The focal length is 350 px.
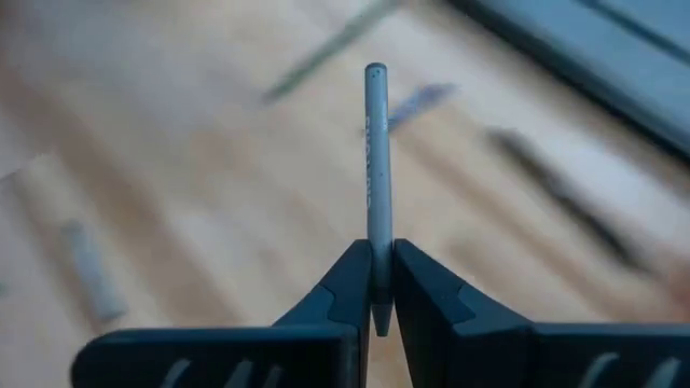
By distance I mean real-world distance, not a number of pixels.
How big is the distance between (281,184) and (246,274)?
0.241 feet

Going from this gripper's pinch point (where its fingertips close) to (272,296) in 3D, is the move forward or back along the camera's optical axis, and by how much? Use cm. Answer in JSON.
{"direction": "forward", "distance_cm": 13.8}

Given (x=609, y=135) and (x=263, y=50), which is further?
(x=263, y=50)

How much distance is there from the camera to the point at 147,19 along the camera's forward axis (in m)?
0.35

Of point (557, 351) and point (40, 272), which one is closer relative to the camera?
point (557, 351)

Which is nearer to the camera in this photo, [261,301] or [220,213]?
[261,301]

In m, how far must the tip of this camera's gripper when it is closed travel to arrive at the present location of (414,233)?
0.16

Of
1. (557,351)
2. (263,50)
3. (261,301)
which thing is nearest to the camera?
(557,351)

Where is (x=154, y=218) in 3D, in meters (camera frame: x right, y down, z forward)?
(-0.153, 0.019, 0.270)

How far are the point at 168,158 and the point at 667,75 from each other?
1.440 ft

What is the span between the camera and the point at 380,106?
11.4cm

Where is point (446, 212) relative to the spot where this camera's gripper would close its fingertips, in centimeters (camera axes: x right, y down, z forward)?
(6.2, -0.4, 15.8)

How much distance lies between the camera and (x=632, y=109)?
11.61 inches

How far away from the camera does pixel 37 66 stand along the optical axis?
0.33 metres

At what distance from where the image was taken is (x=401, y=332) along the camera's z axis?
0.09 m

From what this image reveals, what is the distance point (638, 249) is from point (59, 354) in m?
0.42

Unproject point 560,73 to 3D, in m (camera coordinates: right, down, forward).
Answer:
(0.187, -0.108, 0.311)

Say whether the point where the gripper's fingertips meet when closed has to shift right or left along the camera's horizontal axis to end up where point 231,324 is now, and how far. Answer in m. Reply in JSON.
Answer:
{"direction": "left", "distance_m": 0.094}

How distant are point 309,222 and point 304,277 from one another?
41 millimetres

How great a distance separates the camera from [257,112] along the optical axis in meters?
0.30

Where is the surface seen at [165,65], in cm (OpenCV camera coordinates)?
(-17.5, -12.1, 32.5)

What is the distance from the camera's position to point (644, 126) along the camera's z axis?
290mm

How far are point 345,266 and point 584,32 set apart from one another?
0.37 m

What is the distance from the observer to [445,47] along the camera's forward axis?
324 millimetres

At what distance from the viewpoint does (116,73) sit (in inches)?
12.71

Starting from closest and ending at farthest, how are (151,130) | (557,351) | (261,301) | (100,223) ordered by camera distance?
(557,351)
(261,301)
(100,223)
(151,130)

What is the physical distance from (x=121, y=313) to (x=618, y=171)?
0.39 meters
